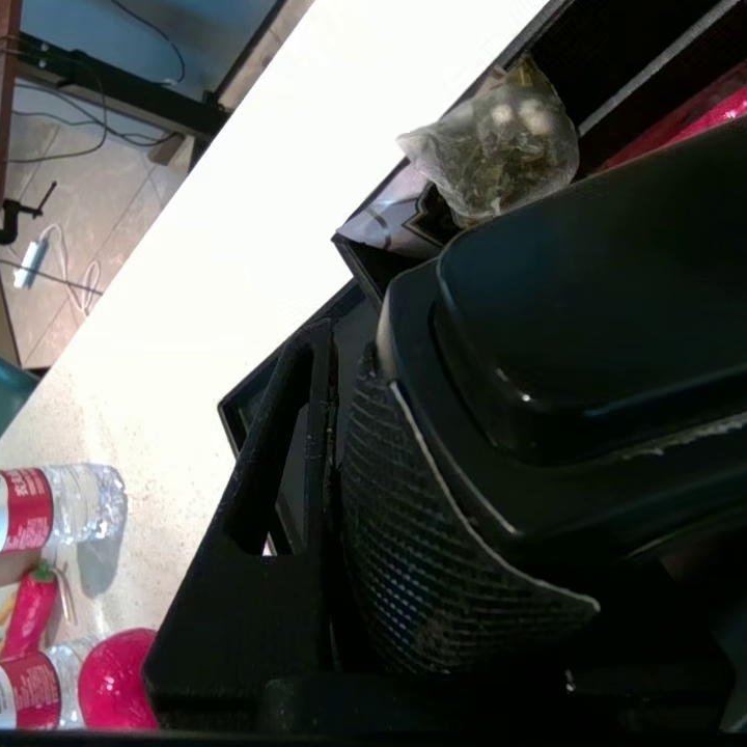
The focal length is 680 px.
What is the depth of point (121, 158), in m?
2.208
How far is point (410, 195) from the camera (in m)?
0.271
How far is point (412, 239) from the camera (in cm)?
29.3
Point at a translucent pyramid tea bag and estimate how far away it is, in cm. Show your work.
Location: (499, 146)
Edges: (438, 189), (564, 109)
Apparent size = √((564 − 438)² + (189 − 109)²) = 149 px
True size ≈ 4.7 cm
Depth = focal length × true size / apparent size = 680 × 4.7 / 149 = 21.4 cm
